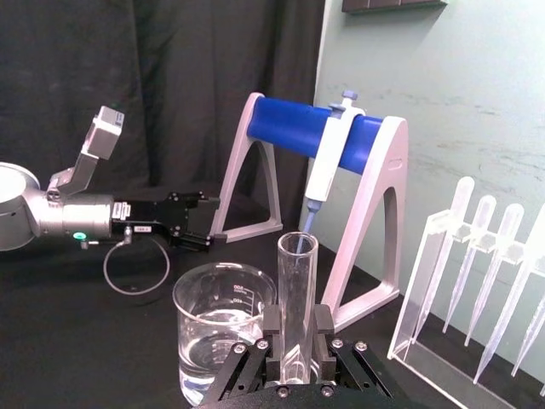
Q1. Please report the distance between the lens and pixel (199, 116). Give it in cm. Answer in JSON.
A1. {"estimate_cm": 88.7}

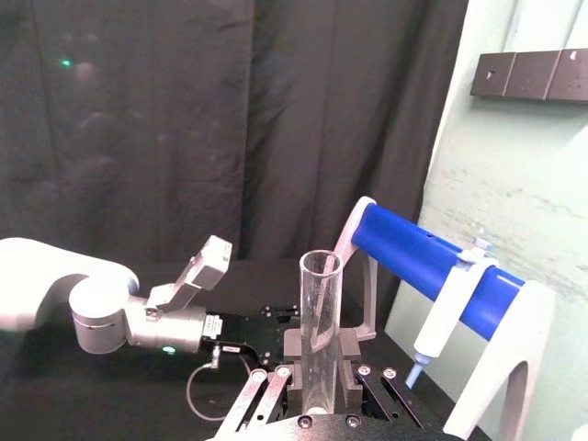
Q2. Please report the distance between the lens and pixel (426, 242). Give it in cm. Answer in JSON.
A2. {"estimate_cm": 45.7}

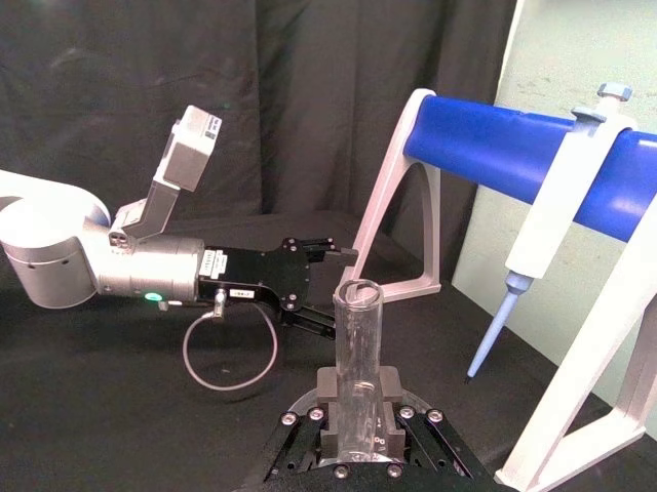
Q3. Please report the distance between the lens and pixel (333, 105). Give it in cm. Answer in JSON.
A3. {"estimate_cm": 76.9}

